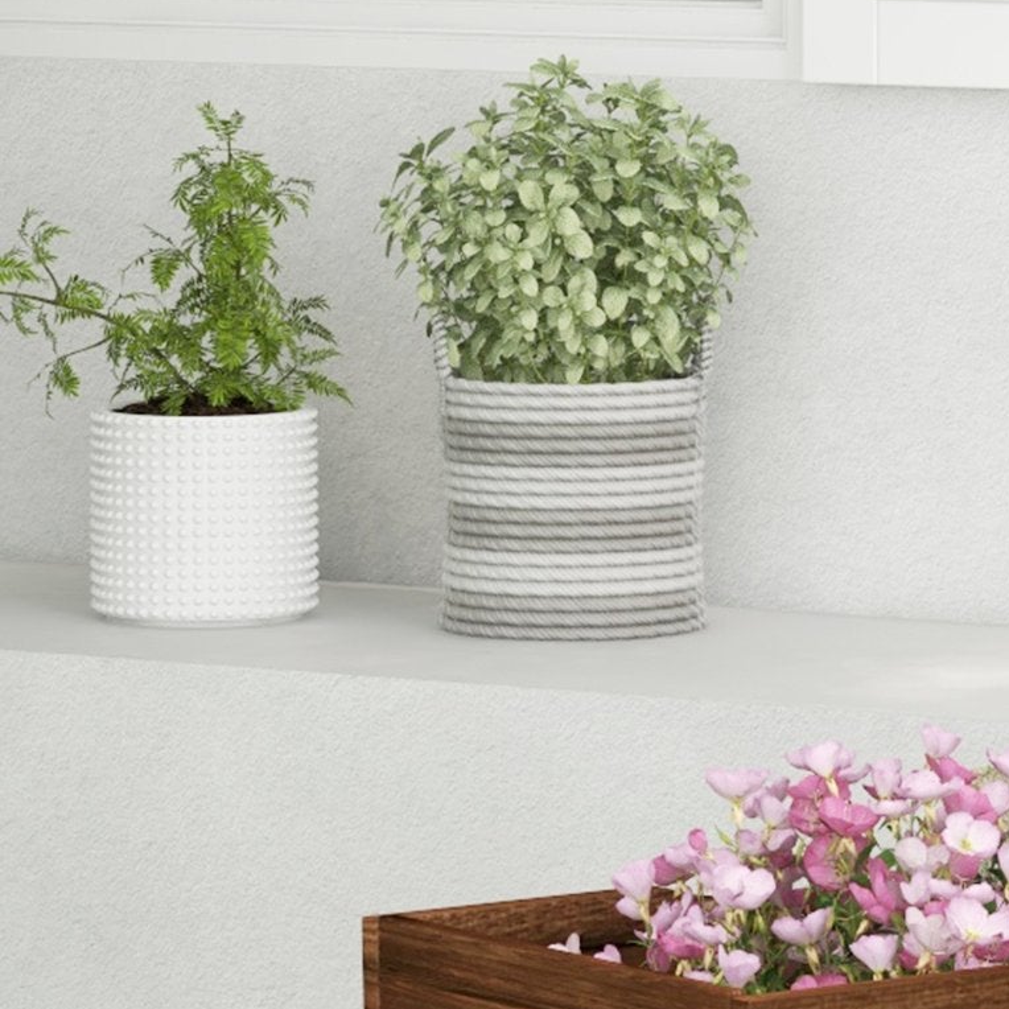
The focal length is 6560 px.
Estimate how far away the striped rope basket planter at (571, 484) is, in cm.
680.7
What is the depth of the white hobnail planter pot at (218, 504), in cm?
696.9
